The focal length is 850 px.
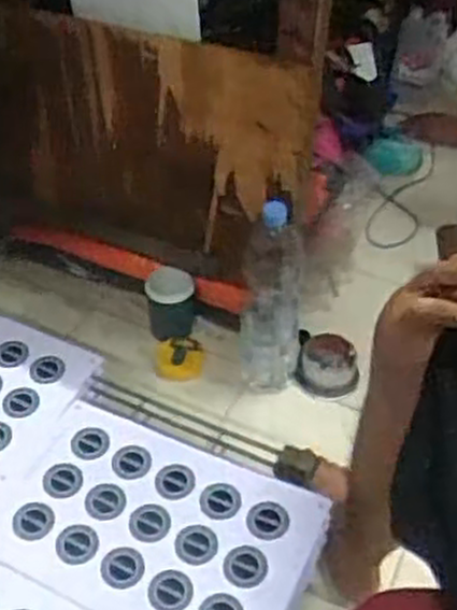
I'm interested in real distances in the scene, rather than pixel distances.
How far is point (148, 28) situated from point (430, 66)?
1067mm

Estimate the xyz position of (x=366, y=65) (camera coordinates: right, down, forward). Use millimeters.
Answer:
(208, -363, 1278)

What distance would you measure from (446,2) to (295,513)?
4.588 ft

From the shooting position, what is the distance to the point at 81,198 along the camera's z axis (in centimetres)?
129.6

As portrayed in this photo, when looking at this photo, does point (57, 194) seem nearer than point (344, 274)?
Yes

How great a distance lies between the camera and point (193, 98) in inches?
43.41

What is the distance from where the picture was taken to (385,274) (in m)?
1.51

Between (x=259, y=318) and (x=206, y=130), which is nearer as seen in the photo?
(x=206, y=130)

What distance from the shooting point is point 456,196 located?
66.54 inches

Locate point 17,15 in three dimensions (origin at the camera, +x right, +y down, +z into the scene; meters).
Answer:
(-0.268, -0.368, 1.042)

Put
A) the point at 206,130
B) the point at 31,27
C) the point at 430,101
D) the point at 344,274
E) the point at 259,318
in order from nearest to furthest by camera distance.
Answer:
the point at 31,27
the point at 206,130
the point at 259,318
the point at 344,274
the point at 430,101

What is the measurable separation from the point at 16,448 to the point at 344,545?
1.313ft

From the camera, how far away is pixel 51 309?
142.1cm

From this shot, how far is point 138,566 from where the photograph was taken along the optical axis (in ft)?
2.91

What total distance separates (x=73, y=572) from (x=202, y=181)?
62.1 centimetres

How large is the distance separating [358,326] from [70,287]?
493 millimetres

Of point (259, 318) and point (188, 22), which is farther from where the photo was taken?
point (259, 318)

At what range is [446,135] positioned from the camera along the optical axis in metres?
1.75

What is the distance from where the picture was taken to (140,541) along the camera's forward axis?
906 millimetres

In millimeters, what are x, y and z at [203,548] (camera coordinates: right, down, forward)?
(-27, 248, 898)

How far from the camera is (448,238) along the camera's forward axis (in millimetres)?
1528

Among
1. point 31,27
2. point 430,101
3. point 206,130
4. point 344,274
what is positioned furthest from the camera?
point 430,101

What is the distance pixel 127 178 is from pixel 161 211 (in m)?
0.07
